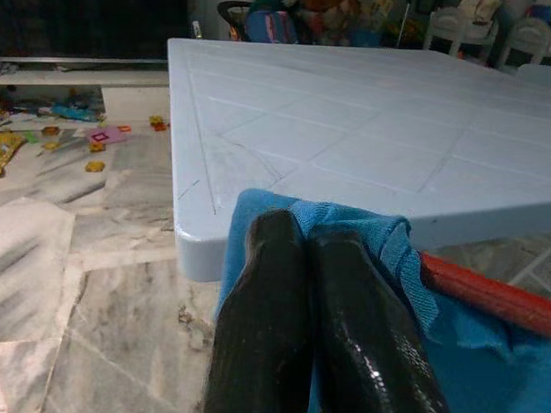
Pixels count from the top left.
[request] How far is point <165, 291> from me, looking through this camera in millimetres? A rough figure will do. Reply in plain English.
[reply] From the viewpoint of this photo, point <165, 291> is 1109 mm away.
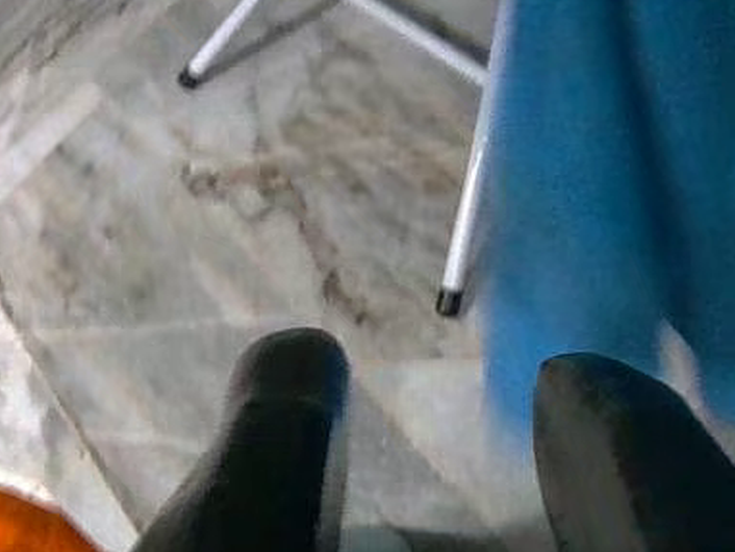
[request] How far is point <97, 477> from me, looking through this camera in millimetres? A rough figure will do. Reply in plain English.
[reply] From the viewpoint of this photo, point <97, 477> is 922 mm away.
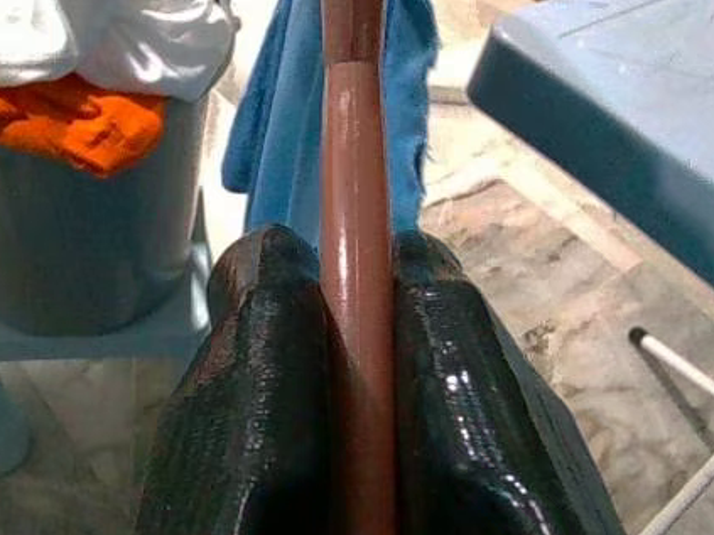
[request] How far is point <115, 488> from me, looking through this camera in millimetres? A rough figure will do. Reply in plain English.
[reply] From the viewpoint of this photo, point <115, 488> is 893 mm away.
